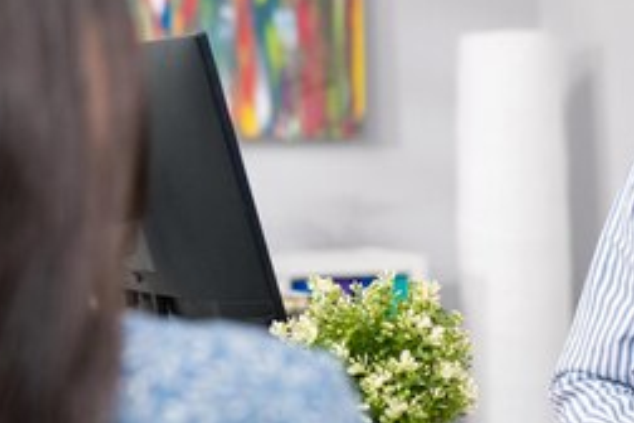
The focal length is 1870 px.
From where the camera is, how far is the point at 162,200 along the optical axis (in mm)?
1940

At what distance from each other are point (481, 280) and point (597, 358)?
2.48 meters

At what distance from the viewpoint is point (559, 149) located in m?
4.78

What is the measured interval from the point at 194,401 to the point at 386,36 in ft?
14.1

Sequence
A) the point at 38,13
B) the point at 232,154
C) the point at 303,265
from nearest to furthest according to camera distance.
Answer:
the point at 38,13
the point at 232,154
the point at 303,265

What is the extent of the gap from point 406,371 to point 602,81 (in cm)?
349

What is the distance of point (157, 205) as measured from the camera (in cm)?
195

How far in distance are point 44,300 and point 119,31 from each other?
129 mm

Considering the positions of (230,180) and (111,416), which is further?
(230,180)

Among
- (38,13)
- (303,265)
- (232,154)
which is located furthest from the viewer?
(303,265)

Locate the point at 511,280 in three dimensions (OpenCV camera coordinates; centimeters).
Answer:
(49, 17, 470)

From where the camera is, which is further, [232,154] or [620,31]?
[620,31]

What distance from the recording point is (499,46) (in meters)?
4.72

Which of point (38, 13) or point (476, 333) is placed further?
point (476, 333)

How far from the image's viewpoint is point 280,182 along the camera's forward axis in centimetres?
495

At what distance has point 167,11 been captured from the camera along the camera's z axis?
15.7 ft

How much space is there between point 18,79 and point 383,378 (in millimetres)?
945

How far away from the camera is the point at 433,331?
171cm

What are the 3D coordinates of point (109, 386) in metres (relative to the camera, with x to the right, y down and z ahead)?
(-0.09, 0.07, 0.79)

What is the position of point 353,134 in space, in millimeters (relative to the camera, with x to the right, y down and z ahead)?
(98, -206, 5028)

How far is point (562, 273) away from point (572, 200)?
0.51m

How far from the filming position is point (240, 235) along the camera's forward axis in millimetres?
1842

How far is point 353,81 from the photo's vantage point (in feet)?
16.4
